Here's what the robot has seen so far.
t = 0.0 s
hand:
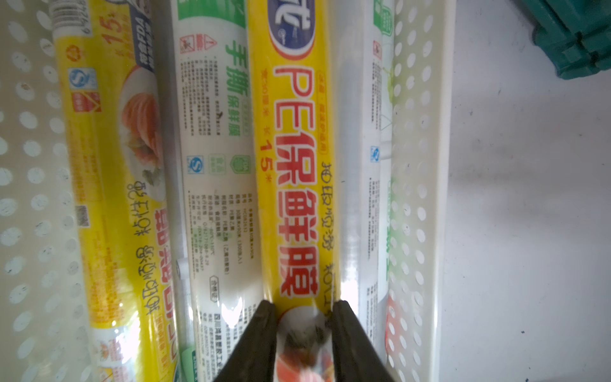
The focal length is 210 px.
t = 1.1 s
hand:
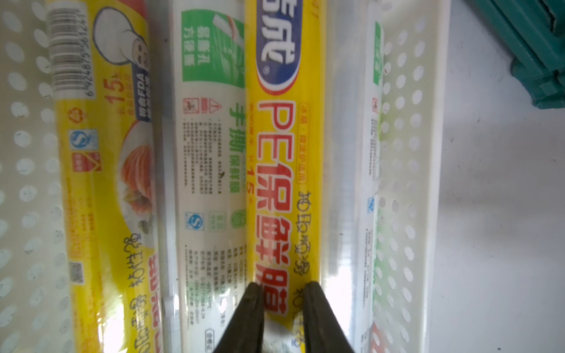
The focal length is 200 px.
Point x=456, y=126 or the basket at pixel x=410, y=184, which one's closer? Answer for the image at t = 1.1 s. the basket at pixel x=410, y=184
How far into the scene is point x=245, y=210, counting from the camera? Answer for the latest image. 0.11 m
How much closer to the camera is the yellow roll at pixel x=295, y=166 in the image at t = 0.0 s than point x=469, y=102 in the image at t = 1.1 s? 0.12 m
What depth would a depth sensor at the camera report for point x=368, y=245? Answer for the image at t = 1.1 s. 0.13 m
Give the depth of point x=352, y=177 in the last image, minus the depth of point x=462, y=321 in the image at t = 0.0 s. -0.13 m
